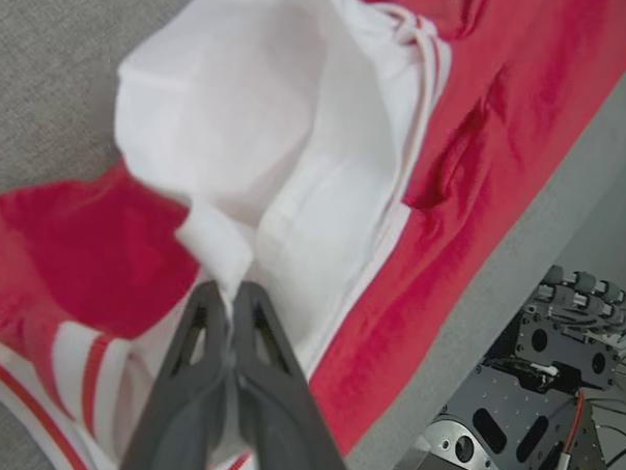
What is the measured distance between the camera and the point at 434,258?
8.68 inches

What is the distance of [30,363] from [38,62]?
0.324ft

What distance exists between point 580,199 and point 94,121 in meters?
0.273

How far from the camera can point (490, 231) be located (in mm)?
240

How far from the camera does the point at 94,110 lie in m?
0.168

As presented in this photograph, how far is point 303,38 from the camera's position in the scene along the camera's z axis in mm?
125

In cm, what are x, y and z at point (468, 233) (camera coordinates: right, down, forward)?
(6.6, 0.0, 23.2)

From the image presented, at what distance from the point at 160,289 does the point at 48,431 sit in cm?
5.9

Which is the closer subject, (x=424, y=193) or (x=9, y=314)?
(x=9, y=314)

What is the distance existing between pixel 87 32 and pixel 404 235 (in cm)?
14.3

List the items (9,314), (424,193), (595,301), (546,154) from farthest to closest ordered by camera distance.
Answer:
(595,301) → (546,154) → (424,193) → (9,314)

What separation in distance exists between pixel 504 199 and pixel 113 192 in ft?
0.565

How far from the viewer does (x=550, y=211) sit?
30.2 cm

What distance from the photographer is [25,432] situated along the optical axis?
0.151 meters

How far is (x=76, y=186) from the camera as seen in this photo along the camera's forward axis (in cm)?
16.0

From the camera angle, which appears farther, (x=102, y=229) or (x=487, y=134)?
(x=487, y=134)

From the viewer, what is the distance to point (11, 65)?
0.155 meters

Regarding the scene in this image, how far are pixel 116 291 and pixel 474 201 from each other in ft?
0.499

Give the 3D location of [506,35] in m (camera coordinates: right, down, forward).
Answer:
(0.084, -0.087, 0.239)

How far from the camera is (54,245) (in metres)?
0.154

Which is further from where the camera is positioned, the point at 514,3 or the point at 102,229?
the point at 514,3

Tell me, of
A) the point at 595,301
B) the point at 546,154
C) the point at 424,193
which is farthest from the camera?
the point at 595,301

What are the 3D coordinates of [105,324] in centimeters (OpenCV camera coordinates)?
(-6.9, 2.9, 15.9)
